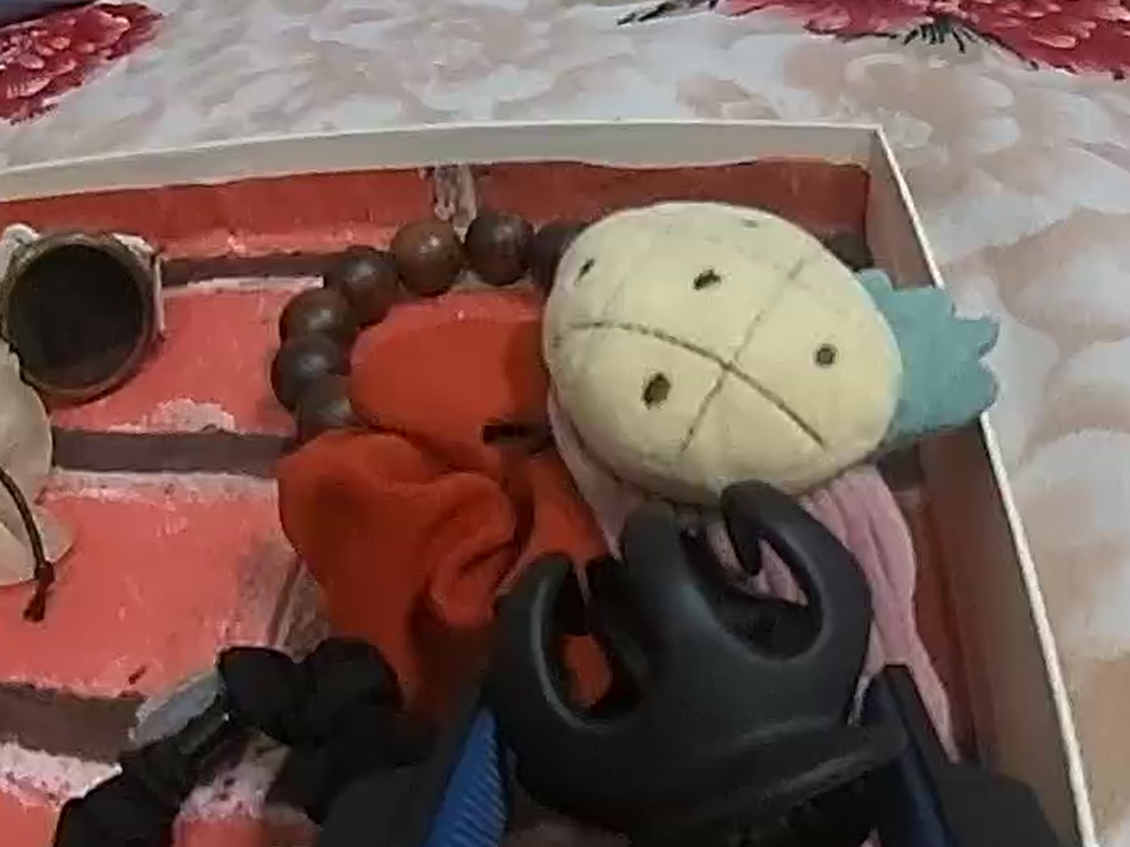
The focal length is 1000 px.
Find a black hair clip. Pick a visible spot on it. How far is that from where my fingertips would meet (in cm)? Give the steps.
Where the fingertips would meet: at (690, 705), depth ≈ 12.9 cm
Black hair clip: at (720, 752), depth ≈ 10.8 cm
Forward = object depth - fingertip depth = 10.8 - 12.9 = -2.1 cm
Right of the fingertips ≈ 0.3 cm
Down from the fingertips ≈ 0.0 cm
Straight-line distance = √(forward² + right² + down²) = √((-2.1)² + 0.3² + 0.0²) = 2.1 cm
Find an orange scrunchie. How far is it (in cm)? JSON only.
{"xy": [414, 518], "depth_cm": 14.3}
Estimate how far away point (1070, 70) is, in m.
0.374
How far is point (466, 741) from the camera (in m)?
0.103
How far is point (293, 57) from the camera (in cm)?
41.9
